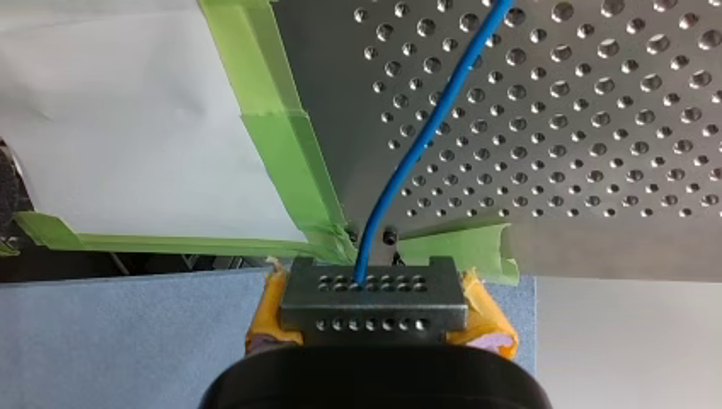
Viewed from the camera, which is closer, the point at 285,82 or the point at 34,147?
the point at 285,82

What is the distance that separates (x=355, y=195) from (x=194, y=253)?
19.2 centimetres

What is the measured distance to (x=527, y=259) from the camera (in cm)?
36.3

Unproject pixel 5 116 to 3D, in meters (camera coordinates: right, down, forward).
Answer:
(-0.273, -0.078, 0.392)

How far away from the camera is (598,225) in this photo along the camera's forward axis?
322 mm

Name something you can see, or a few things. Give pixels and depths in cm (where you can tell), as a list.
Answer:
- perforated table (613, 128): 26.7 cm
- blue cable (423, 140)

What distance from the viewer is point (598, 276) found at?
1.179ft

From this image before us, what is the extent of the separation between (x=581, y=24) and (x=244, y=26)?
0.165 meters

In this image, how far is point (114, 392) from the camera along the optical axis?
549 millimetres

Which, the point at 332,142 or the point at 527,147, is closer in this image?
the point at 527,147

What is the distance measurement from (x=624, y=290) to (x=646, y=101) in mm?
326

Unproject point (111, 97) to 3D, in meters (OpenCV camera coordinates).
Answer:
(-0.165, -0.079, 0.338)

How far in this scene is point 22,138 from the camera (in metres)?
0.403

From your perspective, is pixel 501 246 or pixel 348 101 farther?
pixel 501 246

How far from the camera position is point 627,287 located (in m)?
0.516

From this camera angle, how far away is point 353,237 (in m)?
0.386

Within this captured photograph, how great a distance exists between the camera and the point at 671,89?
244mm
